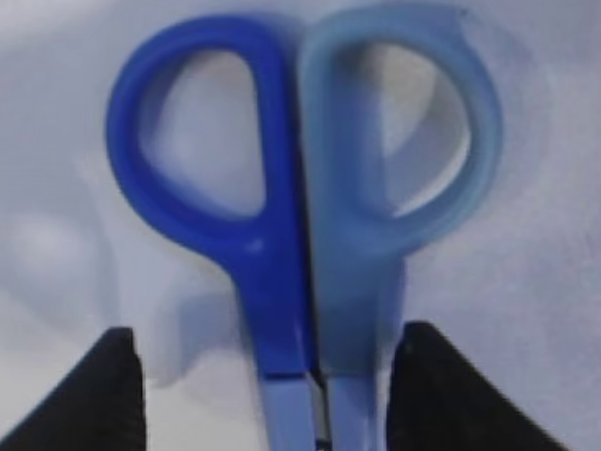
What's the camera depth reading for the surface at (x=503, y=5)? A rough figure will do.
104 mm

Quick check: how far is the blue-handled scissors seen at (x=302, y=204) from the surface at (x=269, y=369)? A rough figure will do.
27 mm

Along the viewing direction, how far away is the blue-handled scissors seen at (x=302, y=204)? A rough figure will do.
113 mm

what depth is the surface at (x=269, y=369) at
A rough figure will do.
124 mm

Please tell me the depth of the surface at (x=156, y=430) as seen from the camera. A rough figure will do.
139 mm

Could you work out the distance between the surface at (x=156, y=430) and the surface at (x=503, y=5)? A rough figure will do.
88 mm

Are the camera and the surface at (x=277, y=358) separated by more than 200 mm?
No

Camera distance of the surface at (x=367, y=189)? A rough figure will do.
116 mm

